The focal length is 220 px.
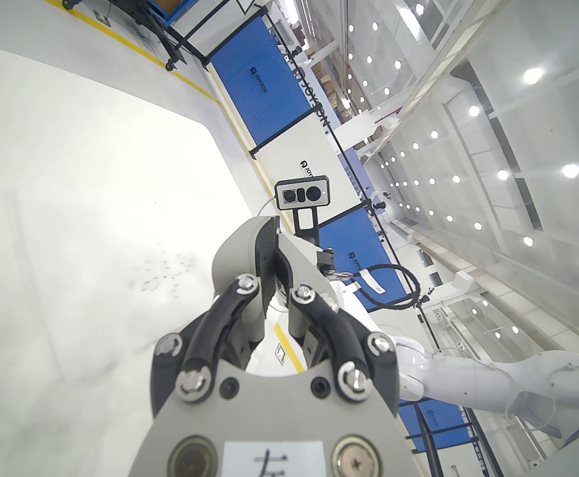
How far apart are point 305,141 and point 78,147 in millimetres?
2902

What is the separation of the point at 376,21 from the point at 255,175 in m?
4.23

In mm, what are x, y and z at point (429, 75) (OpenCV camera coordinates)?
(2640, -2910, 3618)

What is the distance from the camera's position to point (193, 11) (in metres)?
2.17

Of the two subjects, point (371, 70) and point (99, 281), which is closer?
point (99, 281)

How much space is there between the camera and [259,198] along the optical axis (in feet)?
9.04

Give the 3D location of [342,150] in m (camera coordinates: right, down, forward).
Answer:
(0.763, -1.103, 2.674)

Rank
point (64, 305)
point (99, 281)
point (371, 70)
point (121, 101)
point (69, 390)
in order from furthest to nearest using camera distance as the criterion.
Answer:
point (371, 70) → point (121, 101) → point (99, 281) → point (64, 305) → point (69, 390)

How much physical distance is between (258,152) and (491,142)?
4.08m

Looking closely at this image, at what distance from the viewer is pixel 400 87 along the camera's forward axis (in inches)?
178.38

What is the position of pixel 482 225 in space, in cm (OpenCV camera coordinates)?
(447.9, -29.0, 458.1)

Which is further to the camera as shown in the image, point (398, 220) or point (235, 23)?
point (398, 220)

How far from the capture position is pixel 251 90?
9.410 ft

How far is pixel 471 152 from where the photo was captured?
4.02 meters

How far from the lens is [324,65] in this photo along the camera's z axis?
5.48 meters

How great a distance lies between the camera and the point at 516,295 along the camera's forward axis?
13.022ft

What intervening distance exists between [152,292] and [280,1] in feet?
15.56

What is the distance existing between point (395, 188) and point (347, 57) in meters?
3.69

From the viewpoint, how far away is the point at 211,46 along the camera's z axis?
2786 millimetres

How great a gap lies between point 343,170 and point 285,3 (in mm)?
3079

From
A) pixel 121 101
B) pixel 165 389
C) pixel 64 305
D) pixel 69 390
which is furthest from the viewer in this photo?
pixel 121 101

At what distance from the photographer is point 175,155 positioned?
0.45 m

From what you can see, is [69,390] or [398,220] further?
[398,220]
